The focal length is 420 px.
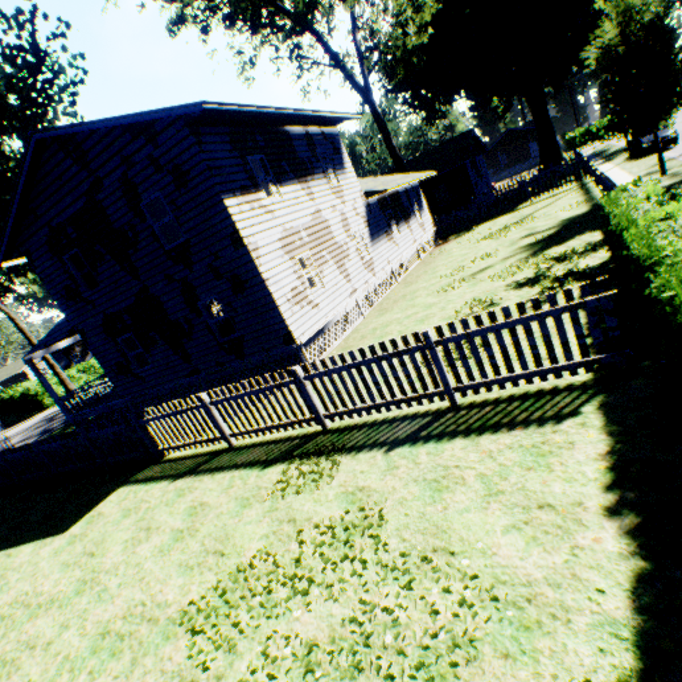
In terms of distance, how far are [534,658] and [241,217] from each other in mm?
12947

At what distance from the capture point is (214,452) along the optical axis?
1147cm

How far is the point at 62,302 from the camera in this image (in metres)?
18.3

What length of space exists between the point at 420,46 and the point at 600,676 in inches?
1754

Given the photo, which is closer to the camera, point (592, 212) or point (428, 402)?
point (428, 402)

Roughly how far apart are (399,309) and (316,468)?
10234 mm

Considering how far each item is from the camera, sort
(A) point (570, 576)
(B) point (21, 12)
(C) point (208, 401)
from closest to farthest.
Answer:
1. (A) point (570, 576)
2. (C) point (208, 401)
3. (B) point (21, 12)

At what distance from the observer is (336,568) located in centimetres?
542

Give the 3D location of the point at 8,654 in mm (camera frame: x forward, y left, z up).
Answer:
(7029, 5433, -5169)

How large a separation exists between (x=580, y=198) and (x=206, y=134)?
19363mm

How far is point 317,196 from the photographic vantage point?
17.8 m

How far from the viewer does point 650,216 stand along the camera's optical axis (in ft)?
24.6

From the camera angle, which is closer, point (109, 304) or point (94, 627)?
point (94, 627)

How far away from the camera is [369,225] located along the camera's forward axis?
70.0 ft

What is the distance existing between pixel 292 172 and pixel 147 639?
15.1 meters

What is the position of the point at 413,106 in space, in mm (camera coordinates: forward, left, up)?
(45902, -7774, 24636)

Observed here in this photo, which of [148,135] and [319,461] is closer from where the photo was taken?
[319,461]

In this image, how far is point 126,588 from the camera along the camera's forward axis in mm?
7266

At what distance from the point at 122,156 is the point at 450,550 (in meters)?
14.6

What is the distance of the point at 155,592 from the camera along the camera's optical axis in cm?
677

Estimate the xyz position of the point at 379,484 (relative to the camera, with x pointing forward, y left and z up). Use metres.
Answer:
(6.73, -0.65, -2.35)

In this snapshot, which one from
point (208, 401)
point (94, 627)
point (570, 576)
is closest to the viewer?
point (570, 576)

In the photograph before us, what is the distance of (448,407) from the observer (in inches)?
316
